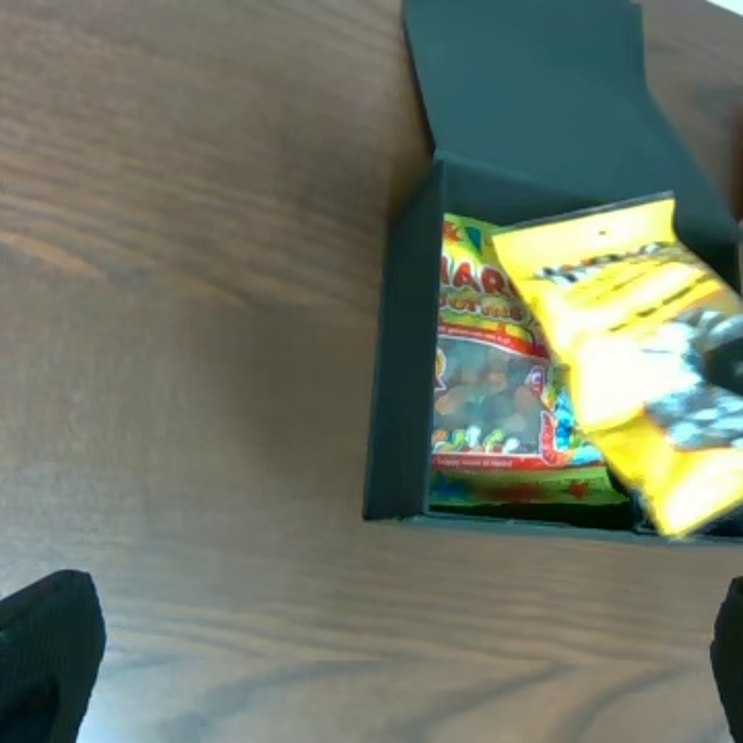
the box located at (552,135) sideways distance from gripper (cm; count left as positive): -9
forward reach from the jaw tips to the box (cm): 35
